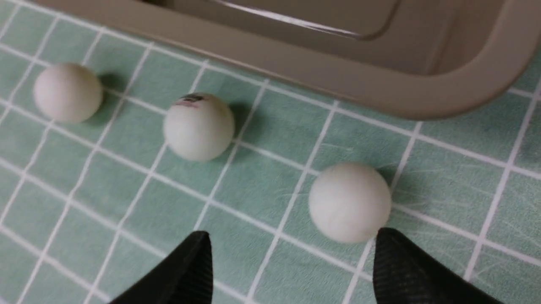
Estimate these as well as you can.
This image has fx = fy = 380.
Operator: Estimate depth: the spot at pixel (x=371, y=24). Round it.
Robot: 23 cm.
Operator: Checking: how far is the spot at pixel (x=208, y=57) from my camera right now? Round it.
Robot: 15 cm.
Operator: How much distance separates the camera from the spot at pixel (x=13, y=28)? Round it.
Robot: 31 cm.
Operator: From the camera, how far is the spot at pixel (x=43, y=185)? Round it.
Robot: 27 cm.
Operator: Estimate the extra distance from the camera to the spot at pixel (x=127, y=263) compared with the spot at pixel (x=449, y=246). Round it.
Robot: 4 cm.
